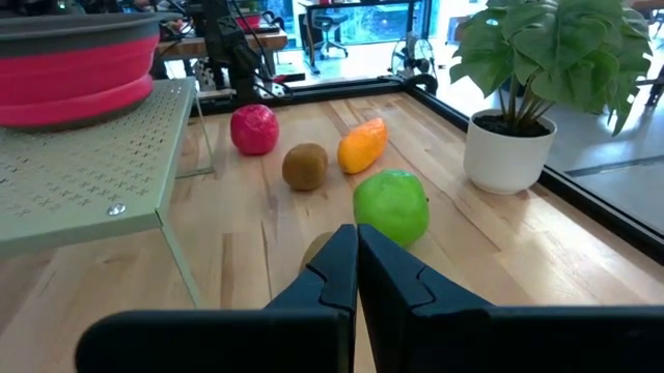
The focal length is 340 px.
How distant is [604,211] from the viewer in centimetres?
36.1

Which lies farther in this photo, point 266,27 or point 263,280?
point 266,27

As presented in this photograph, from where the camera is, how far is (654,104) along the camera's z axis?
2886 mm

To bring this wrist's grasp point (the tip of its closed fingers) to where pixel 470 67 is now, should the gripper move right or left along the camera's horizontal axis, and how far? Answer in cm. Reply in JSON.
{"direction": "right", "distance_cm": 12.6}

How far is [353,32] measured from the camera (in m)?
4.423

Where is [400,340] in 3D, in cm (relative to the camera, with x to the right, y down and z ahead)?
(1.4, 3.1, 6.7)

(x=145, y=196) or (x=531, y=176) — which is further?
(x=531, y=176)

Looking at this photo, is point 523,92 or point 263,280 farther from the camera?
point 523,92

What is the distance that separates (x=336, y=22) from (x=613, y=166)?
3.428 metres

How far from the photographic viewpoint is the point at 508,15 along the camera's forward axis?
297 millimetres

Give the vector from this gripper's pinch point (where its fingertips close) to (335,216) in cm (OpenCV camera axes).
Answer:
(-0.3, 1.9, 28.9)

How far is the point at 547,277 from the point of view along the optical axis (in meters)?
0.306

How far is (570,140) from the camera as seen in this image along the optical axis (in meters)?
2.443

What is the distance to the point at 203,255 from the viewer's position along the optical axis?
350mm

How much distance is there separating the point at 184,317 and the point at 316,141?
55.0 cm

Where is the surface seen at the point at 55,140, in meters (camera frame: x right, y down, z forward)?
(-0.230, -0.037, 0.280)

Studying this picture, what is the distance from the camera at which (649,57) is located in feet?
0.975

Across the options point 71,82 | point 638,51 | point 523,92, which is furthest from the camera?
point 523,92

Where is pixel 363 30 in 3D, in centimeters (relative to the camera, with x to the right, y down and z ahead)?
(45.2, -203.4, 443.9)

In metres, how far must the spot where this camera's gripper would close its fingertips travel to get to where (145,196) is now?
0.150

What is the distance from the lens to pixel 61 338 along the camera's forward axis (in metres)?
0.272

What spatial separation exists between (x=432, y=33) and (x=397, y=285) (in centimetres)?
500.1

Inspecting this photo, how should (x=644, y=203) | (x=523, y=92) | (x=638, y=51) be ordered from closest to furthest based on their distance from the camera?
1. (x=638, y=51)
2. (x=523, y=92)
3. (x=644, y=203)

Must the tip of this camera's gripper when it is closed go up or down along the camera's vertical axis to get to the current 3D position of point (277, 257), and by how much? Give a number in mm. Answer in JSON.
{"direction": "down", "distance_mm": 56}

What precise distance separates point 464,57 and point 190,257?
0.342m

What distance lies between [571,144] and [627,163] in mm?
345

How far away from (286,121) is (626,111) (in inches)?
20.05
